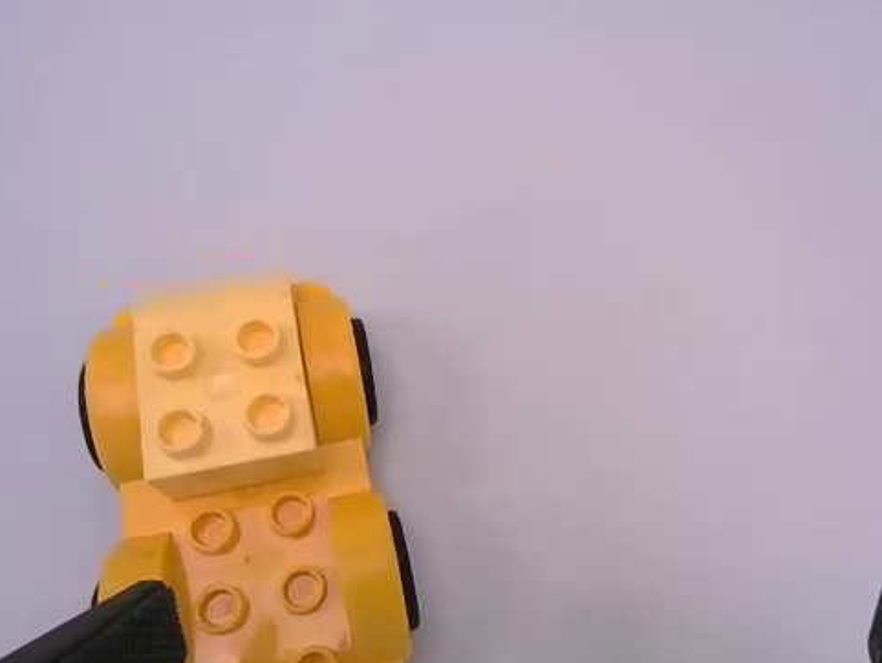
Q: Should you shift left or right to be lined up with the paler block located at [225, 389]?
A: left
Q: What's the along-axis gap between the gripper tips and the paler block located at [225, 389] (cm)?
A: roughly 5.2cm
